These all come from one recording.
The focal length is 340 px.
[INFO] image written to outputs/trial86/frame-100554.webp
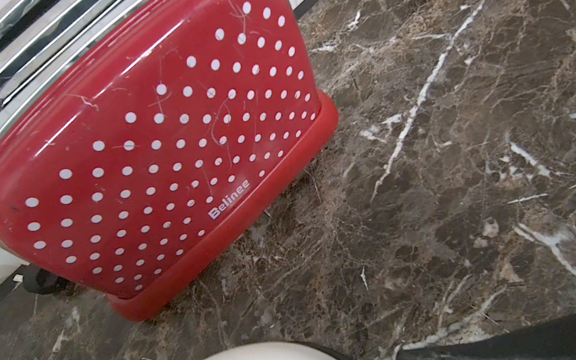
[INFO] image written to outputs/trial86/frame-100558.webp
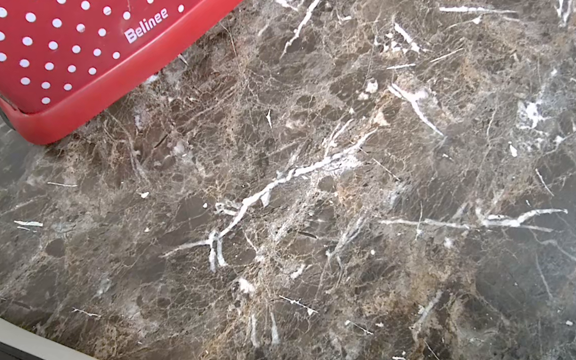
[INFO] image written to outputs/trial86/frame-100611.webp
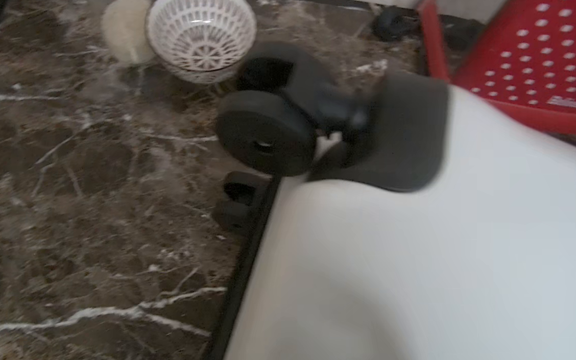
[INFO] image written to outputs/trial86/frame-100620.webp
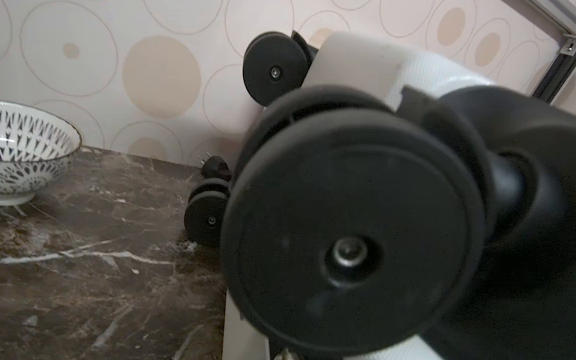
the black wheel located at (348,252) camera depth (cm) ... 7.8
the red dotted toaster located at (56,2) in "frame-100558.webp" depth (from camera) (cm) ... 24.5
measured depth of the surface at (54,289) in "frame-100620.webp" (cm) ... 24.5
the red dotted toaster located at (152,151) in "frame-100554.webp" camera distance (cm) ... 22.0
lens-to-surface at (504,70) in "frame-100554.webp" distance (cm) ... 35.0
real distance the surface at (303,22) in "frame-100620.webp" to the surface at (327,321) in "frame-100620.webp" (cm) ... 51.4
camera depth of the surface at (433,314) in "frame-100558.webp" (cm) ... 28.7
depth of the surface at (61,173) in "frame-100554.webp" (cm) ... 19.3
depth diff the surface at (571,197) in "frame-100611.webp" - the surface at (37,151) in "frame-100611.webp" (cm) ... -19.7
